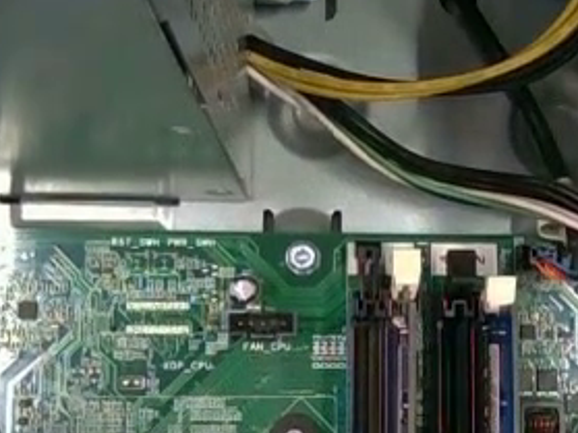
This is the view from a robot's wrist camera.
The estimated depth of the spot at pixel 523,210 from the camera is 8 in.
Of the spot at pixel 67,34 and the spot at pixel 485,156, the one farther from the camera is the spot at pixel 485,156.
The real-world distance between the spot at pixel 67,34 and the spot at pixel 523,210 is approximately 5 in.
In this image, the depth of the spot at pixel 119,181 is roughly 7 in.
Seen from the camera, the spot at pixel 415,71 lies at a depth of 9 in.
The camera sees the spot at pixel 402,96 at a depth of 7 in.
The segment joining the spot at pixel 485,156 and the spot at pixel 415,71 has a length of 1 in.
